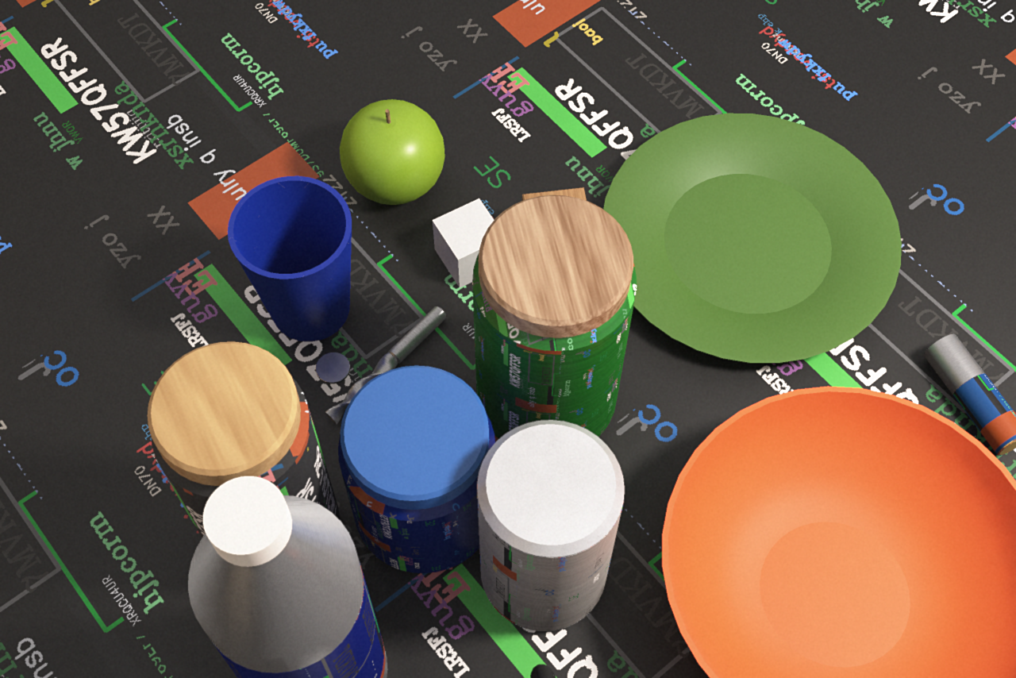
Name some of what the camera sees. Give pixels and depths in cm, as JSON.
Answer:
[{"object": "bowl", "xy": [844, 543], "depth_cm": 68.4}, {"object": "jar", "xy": [415, 467], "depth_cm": 59.8}]

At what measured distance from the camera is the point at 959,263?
0.77 m

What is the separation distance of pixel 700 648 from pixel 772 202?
296 millimetres

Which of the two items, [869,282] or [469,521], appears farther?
[869,282]

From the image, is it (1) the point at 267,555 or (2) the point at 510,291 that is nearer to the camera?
(1) the point at 267,555

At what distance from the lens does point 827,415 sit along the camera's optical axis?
683mm

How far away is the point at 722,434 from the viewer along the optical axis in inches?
26.12

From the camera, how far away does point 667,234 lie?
0.78 meters

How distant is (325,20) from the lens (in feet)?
2.84

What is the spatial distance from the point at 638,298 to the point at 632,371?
0.04 meters

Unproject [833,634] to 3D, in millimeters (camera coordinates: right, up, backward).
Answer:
(167, -152, -660)

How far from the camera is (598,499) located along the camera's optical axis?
56.9 centimetres

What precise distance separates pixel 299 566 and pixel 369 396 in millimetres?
142

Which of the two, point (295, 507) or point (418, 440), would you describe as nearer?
point (295, 507)

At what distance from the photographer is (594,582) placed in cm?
62.0

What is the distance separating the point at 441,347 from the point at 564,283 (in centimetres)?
16.8

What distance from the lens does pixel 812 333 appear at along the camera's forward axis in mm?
736

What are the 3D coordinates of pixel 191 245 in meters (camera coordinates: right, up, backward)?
(-0.191, 0.056, -0.778)
